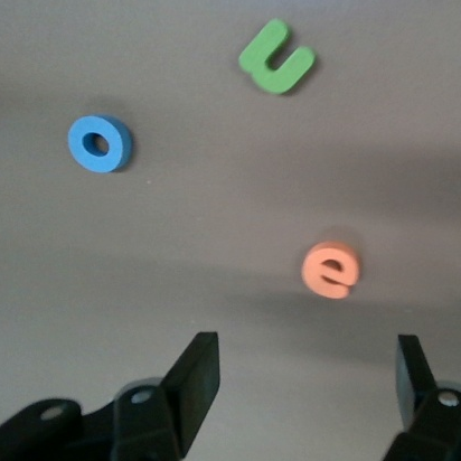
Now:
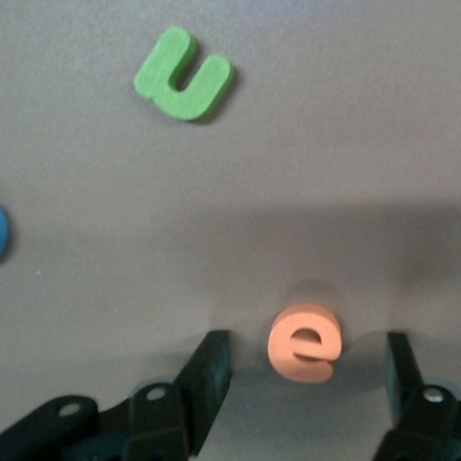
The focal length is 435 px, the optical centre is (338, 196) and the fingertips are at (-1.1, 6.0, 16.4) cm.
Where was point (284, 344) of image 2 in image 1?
[315, 267]
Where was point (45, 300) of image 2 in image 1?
[150, 202]
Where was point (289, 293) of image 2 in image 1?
[324, 231]
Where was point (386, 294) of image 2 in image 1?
[400, 238]
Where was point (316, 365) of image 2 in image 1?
[336, 286]
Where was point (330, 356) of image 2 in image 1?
[348, 282]
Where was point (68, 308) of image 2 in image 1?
[166, 211]
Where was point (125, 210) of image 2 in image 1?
[216, 150]
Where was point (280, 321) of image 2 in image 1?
[314, 251]
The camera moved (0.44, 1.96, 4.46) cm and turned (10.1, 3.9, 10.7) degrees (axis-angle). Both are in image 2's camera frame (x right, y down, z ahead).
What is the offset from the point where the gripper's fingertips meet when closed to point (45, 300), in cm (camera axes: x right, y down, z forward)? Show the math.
Match in image 1: (150, 202)
Lens distortion: small
With the camera's turn undone = (150, 202) rotated by (-10.1, -3.9, -10.7) degrees = (120, 321)
Shift in x = 120 − 45 = 75 px
Pixels from centre = 120 − 338 = -218 px
Depth = (focal length × move right − pixels from centre × move ahead) ÷ shift = (435 × 0.44 − (-218) × 4.46) ÷ 75 = (191.4 − (-972.28)) ÷ 75 = 1163.68 ÷ 75 = 15.5 cm
Right of the camera ≈ -10.6 cm
Down from the camera ≈ 3.8 cm
Offset = (right, down, depth) − fingertips = (-10.6, 3.8, 15.5) − (-1.1, 6.0, 16.4) = (-9.5, -2.2, -0.9) cm
Would closing now pinch that exact spot? no
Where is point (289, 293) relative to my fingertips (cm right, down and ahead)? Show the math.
Match in image 1: (324, 231)
Lens distortion: small
With the camera's turn undone = (324, 231) rotated by (-10.1, -3.9, -10.7) degrees = (308, 315)
Shift in y = 315 − 293 = 22 px
Pixels from centre = 315 − 196 = 119 px
Depth = (focal length × move down − pixels from centre × move ahead) ÷ shift = (435 × 1.96 − 119 × 4.46) ÷ 22 = (852.6 − 530.74) ÷ 22 = 321.86 ÷ 22 = 14.6 cm
Right of the camera = (x − centre x) × depth ÷ focal length = (289 − 338) × 14.6 ÷ 435 = -1.6 cm
Down from the camera = (y − centre y) × depth ÷ focal length = (293 − 196) × 14.6 ÷ 435 = 3.3 cm
Offset = (right, down, depth) − fingertips = (-1.6, 3.3, 14.6) − (-1.1, 6.0, 16.4) = (-0.5, -2.7, -1.8) cm
Would closing now pinch that exact spot? no
